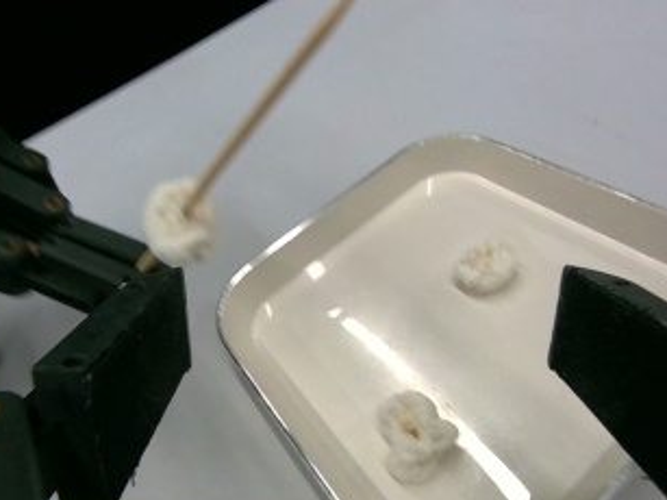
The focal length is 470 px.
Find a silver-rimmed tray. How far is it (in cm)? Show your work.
Pixel: (628, 205)
Opposite edges: (308, 471), (664, 211)
Apparent size = sqrt((664 - 308)^2 + (471 - 211)^2) = 441 px
Physical size: about 15.1 cm
Distance = focal length * physical size / apparent size = 470 * 15.1 / 441 = 16.1 cm
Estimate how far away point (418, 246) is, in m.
0.212
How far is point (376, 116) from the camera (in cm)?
29.5
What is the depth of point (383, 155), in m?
0.267
